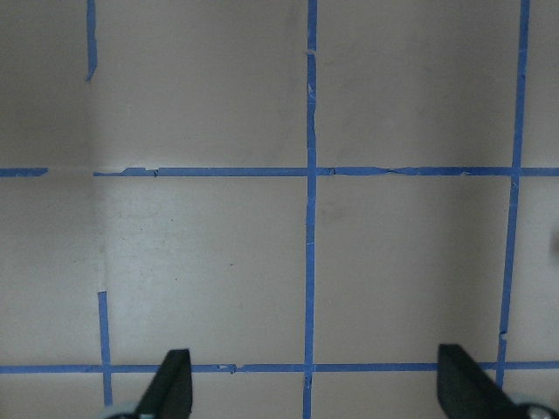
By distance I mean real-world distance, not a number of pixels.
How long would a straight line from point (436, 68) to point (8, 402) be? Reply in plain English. 65.1 cm or so.
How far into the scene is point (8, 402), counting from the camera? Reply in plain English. 49.9 cm or so.
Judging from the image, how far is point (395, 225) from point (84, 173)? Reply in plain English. I get 36.5 cm.
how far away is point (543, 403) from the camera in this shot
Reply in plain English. The depth is 50.9 cm.
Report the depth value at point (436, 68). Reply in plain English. Roughly 45.7 cm.
